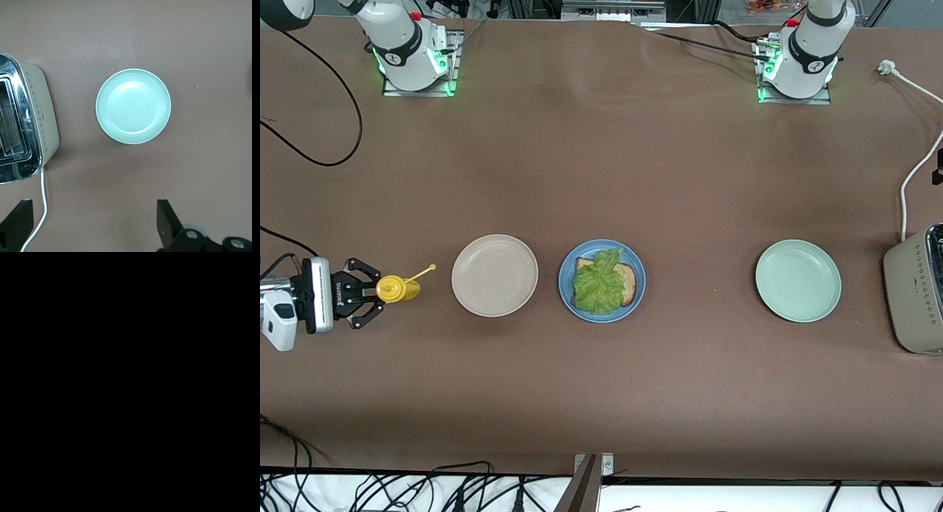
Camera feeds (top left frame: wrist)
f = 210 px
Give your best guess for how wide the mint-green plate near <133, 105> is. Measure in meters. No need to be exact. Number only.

0.20

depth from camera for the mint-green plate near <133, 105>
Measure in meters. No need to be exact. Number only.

0.57

